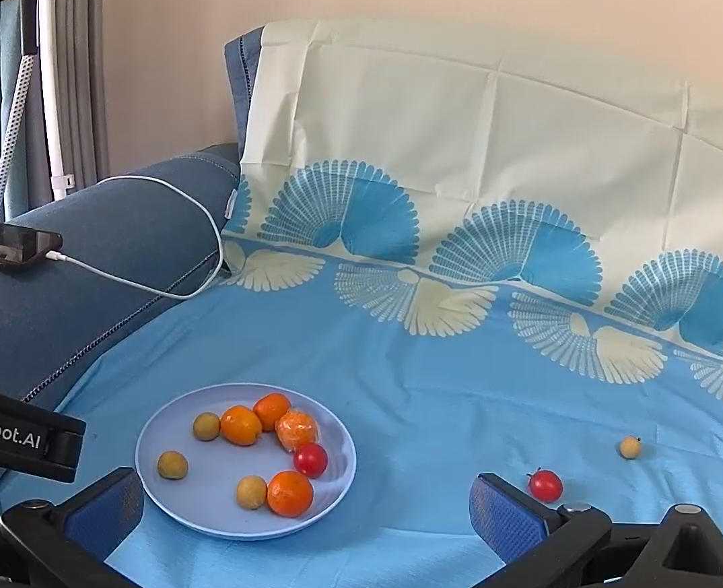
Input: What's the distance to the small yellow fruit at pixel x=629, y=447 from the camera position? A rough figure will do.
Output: 19 inches
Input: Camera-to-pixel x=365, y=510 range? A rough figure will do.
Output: 16 inches
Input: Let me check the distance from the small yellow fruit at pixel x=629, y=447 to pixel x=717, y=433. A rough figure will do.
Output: 7 inches
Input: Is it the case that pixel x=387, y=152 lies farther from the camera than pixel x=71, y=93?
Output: no
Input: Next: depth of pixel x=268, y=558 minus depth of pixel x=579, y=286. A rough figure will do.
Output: -15 inches
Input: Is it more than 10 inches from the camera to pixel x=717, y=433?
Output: yes
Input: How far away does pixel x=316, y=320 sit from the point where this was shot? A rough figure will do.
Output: 27 inches
